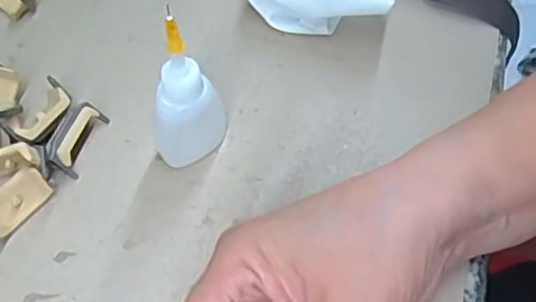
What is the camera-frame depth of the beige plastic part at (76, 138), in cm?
30.6
